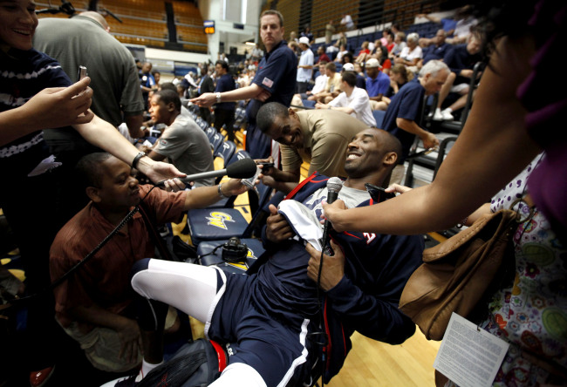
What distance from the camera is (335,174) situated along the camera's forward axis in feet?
7.65

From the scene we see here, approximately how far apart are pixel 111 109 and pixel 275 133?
117cm

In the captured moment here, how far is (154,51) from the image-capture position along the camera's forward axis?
20.8m

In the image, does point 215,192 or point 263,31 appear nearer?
point 215,192

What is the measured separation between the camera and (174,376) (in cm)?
112

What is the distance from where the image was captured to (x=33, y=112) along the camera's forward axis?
1021 millimetres

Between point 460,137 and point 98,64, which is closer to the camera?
point 460,137

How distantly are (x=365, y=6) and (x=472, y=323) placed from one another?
1339cm

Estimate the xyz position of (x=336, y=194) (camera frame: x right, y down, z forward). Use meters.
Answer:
(0.21, 0.01, 1.19)

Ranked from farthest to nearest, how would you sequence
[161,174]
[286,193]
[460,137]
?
[286,193] > [161,174] > [460,137]

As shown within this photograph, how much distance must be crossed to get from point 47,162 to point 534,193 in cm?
199

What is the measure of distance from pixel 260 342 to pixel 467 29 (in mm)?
1185

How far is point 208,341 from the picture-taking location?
1.26m

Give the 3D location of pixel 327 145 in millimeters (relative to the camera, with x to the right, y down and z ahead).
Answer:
(322, -347, 2186)

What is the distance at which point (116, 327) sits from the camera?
158 cm

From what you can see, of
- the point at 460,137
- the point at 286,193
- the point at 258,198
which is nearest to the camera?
the point at 460,137

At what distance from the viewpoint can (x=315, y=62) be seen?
11.9 metres

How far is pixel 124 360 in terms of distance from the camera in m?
1.61

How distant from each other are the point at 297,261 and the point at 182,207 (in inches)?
38.1

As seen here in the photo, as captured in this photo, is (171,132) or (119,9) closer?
(171,132)

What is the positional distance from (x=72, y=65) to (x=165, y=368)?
1.87 metres

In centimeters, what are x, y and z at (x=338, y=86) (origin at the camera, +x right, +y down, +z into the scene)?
(122, -236, 661)

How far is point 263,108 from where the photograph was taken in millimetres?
2441
